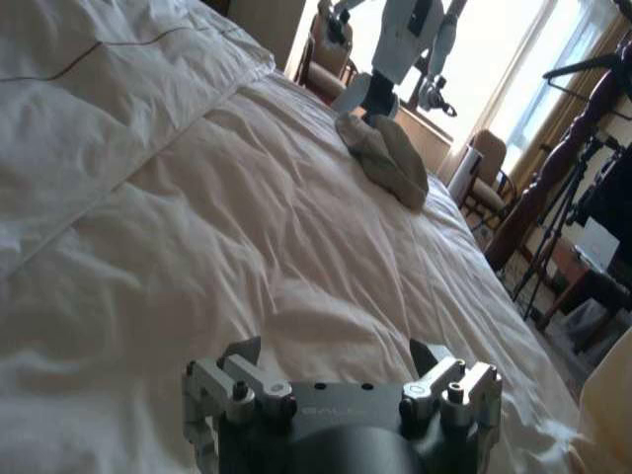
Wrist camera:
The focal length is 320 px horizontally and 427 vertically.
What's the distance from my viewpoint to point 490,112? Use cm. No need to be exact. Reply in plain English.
Point 490,112 appears at a camera distance of 441 centimetres.
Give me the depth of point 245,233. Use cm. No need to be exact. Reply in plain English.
Looking through the camera, point 245,233 is about 59 centimetres away.
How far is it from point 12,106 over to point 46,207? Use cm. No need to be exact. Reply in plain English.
distance from point 12,106 to point 46,207 is roughly 12 centimetres
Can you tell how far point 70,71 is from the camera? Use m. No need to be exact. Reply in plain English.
The range from the camera to point 70,71 is 0.53 metres.
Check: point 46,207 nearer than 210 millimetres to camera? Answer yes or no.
no
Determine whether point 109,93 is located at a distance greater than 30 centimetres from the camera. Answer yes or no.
yes
